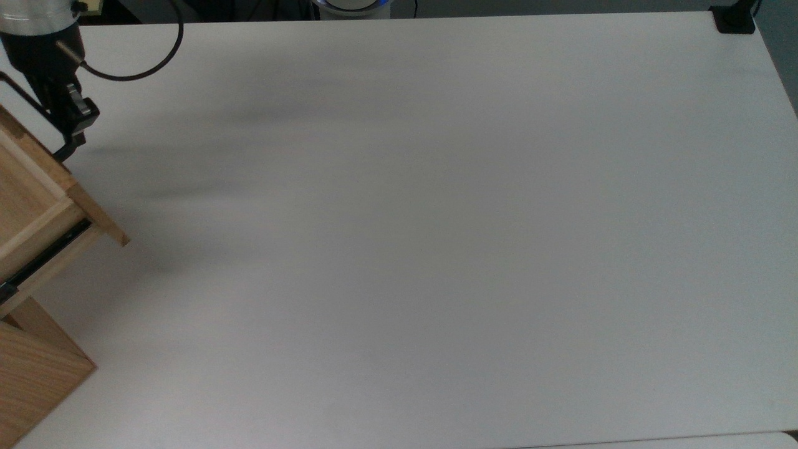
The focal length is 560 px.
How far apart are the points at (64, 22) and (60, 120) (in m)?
0.14
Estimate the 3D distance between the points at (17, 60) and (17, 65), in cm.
0.7
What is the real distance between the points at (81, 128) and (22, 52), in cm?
11.6
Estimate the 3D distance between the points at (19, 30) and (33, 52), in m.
0.03
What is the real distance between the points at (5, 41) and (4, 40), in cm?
0.3
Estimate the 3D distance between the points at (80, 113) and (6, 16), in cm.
11.8
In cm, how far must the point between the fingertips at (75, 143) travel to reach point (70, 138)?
2.2
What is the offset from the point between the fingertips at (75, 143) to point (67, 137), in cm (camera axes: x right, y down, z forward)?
0.4, -0.3, -2.4
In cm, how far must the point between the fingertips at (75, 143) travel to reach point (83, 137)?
2.5
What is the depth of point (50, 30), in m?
0.55
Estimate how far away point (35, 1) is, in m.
0.52
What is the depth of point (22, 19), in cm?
52.9
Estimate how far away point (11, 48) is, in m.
0.56
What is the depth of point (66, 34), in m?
0.57
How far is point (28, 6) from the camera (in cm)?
52.3
